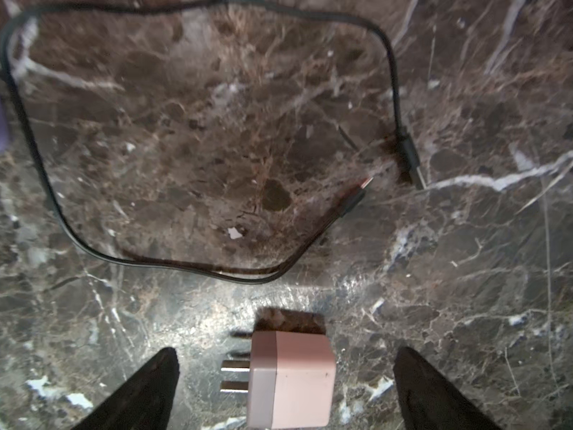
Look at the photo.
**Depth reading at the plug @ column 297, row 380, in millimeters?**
The distance from the camera to the plug @ column 297, row 380 comes out to 125 millimetres.

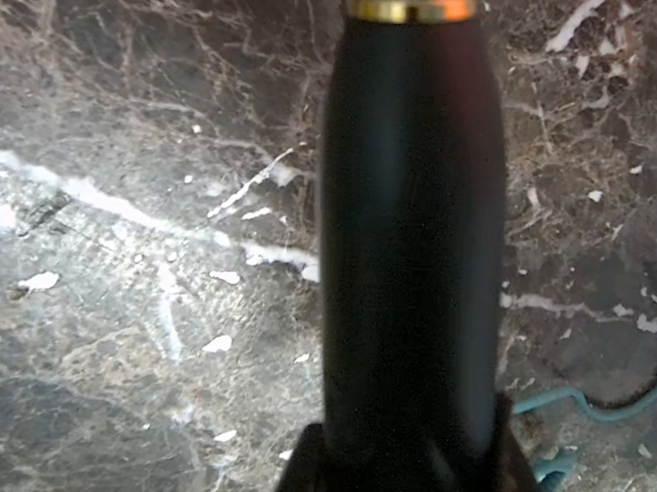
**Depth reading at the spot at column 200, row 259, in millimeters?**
The distance from the camera to the spot at column 200, row 259 comes out to 183 millimetres.

